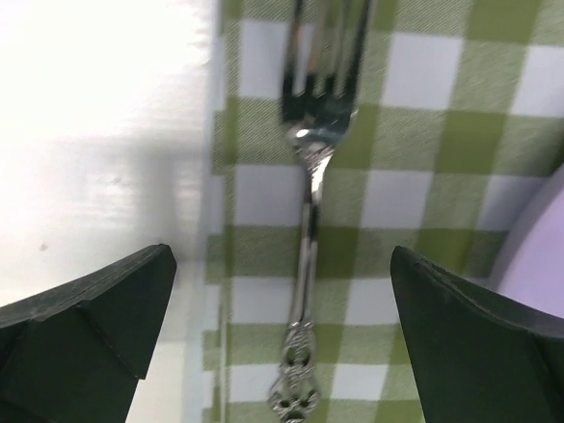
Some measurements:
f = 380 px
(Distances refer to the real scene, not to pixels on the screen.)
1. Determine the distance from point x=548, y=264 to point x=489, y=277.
27 millimetres
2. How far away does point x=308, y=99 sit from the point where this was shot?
130 millimetres
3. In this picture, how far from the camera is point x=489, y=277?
161 millimetres
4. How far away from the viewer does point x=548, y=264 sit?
161 millimetres
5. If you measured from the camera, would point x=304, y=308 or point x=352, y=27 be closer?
Point x=352, y=27
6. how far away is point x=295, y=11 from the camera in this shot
119 millimetres
